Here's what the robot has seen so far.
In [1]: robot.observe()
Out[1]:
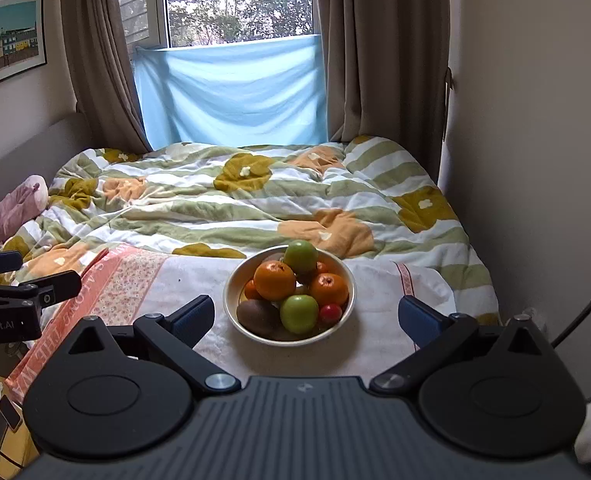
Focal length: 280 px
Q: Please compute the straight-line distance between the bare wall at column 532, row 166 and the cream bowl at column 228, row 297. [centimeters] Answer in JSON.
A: {"value_cm": 89.9}
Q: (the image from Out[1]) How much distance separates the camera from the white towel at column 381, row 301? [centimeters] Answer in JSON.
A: {"value_cm": 43.5}
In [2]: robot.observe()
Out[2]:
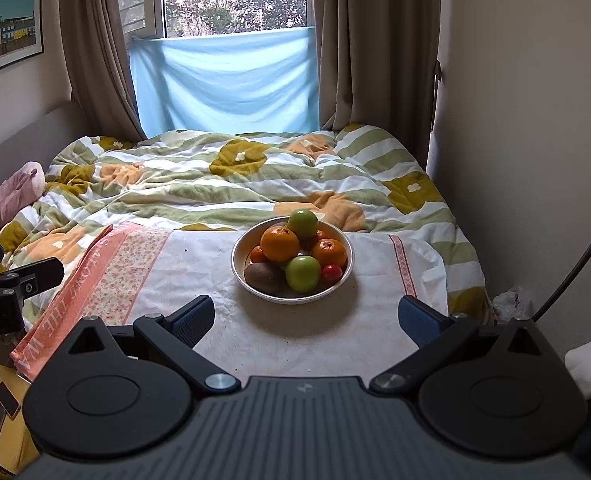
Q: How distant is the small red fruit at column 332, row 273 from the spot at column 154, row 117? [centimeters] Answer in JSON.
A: {"value_cm": 171.6}
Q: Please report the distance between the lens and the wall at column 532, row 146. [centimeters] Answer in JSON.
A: {"value_cm": 61.1}
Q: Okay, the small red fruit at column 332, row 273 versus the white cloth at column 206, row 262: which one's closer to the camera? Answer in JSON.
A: {"value": "small red fruit"}
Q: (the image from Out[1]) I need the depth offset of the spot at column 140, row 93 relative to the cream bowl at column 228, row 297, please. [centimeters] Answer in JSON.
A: {"value_cm": 99.3}
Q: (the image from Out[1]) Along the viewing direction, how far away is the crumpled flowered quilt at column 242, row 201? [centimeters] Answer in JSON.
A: {"value_cm": 100.9}
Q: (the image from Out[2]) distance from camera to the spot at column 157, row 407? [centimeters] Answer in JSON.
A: {"value_cm": 4.6}
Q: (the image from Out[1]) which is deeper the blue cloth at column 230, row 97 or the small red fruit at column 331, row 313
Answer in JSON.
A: {"value": "blue cloth"}
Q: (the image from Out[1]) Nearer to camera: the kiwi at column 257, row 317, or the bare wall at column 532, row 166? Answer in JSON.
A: {"value": "kiwi"}
